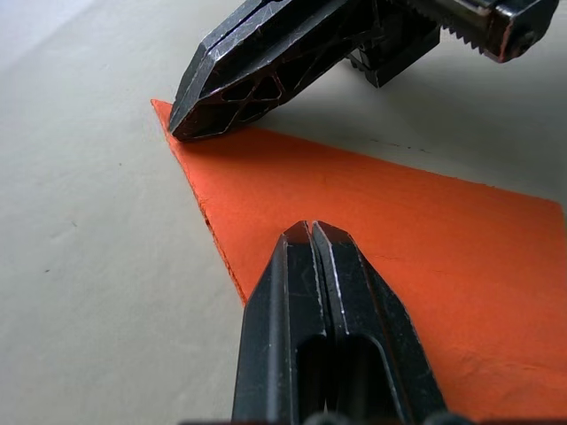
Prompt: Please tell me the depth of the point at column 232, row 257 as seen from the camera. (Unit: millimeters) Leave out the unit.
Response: 99

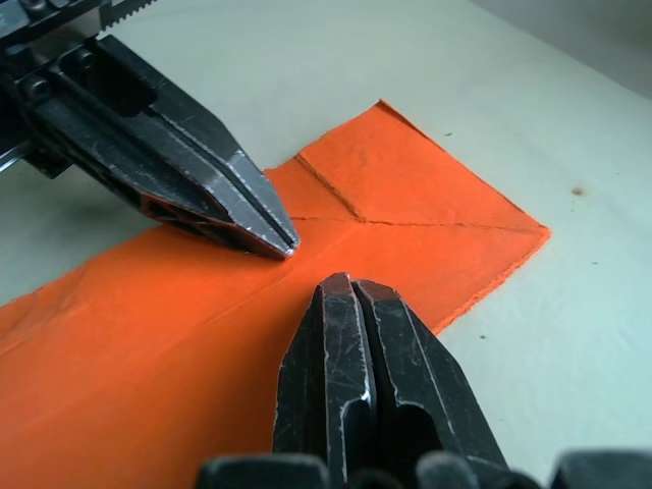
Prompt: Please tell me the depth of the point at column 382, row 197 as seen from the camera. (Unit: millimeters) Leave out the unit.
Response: 126

